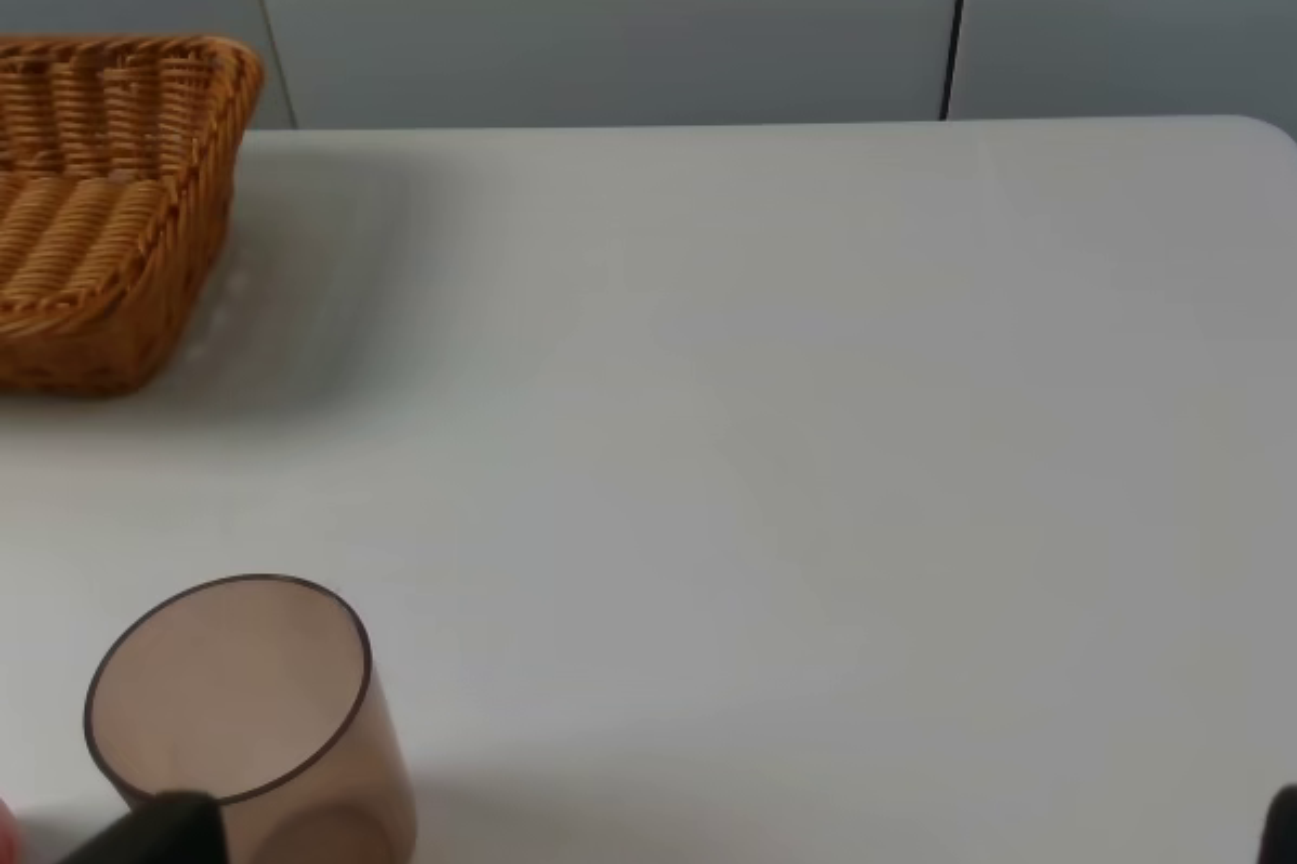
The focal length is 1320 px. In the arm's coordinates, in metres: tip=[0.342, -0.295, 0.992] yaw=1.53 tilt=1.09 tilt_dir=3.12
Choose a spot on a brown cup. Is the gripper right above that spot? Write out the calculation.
Brown cup: pixel (250, 750)
Spot straight below the gripper: below the picture
Error right in the picture: about -0.132 m
Error up in the picture: about 0.140 m
Picture right, in the arm's axes = (cos(yaw), sin(yaw)) = (cos(1.53), sin(1.53)) = (0.041, 0.999)
Picture up, in the arm's axes = (-sin(yaw), cos(yaw)) = (-0.999, 0.041)
Move = error right * picture right + error up * picture up = -0.132 * (0.041, 0.999) + 0.140 * (-0.999, 0.041) = (-0.145, -0.126) m
Goal = tip + move = (0.342, -0.295) + (-0.145, -0.126) = (0.197, -0.421) m
Length of the move = sqrt((-0.145)^2 + (-0.126)^2) = 0.192 m
Lined up (within 0.02 m)? 0.192 >= 0.02, so no
